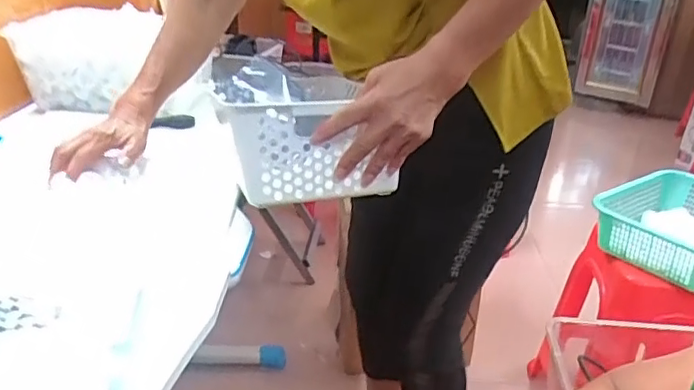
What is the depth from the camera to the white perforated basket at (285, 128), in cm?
75.6
